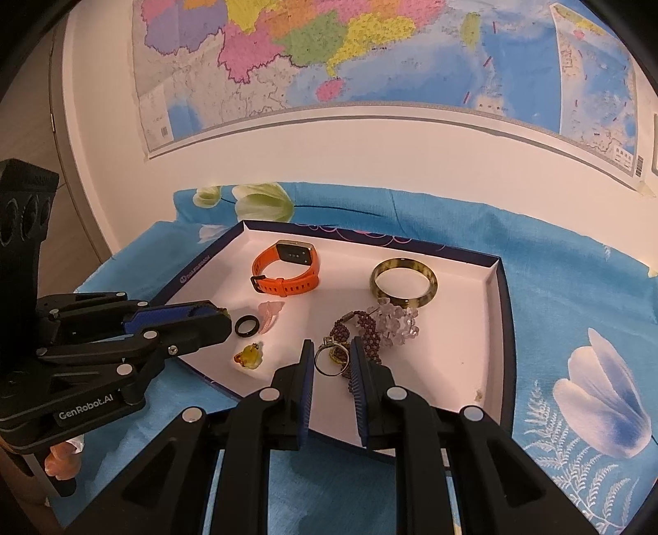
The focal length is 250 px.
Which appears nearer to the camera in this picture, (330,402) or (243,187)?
(330,402)

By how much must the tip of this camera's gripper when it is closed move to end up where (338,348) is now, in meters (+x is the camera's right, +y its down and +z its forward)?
(0.004, 0.011, 0.054)

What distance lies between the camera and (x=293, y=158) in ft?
1.069

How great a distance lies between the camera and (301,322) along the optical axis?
20.7 cm

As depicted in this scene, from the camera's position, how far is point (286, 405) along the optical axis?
0.252 feet

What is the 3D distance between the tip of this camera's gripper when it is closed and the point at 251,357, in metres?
0.077

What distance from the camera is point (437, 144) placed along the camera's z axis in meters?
0.238

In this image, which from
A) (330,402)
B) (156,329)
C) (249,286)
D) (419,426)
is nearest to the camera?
(419,426)

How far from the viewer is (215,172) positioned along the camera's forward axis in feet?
1.311

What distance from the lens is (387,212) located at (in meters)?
0.294

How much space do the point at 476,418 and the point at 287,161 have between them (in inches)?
14.46

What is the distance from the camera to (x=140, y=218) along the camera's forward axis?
25.78 inches

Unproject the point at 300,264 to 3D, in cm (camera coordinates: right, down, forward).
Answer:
(-3.1, -2.1, 26.3)

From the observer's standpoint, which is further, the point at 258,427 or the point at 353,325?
the point at 353,325

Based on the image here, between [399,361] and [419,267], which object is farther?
[419,267]

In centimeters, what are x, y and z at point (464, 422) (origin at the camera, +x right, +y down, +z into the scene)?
(4.1, 4.2, 6.1)

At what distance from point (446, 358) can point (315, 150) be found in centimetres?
29.4

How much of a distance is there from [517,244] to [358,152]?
0.740ft

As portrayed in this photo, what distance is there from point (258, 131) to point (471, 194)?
0.309m

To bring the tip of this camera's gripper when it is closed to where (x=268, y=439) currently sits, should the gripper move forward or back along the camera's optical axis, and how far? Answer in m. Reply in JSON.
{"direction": "back", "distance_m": 0.063}

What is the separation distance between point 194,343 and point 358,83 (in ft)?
0.998

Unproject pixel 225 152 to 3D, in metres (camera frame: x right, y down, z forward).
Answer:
(-0.179, -0.227, 0.362)

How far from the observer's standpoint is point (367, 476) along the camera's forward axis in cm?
11.3

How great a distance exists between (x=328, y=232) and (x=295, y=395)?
20.7 cm

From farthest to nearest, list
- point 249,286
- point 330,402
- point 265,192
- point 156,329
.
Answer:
1. point 265,192
2. point 249,286
3. point 330,402
4. point 156,329

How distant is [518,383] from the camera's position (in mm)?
137

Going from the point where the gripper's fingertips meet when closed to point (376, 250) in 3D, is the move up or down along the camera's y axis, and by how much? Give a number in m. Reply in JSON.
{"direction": "up", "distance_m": 0.071}
